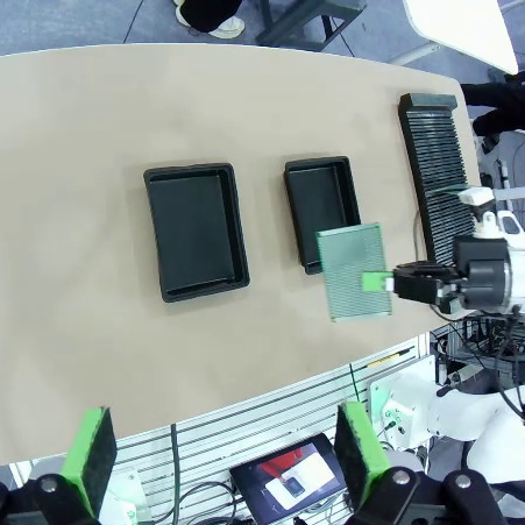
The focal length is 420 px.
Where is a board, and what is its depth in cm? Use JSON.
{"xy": [347, 265], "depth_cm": 51.4}
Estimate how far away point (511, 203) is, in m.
2.445
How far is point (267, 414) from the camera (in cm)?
86.4
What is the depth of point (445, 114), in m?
0.827
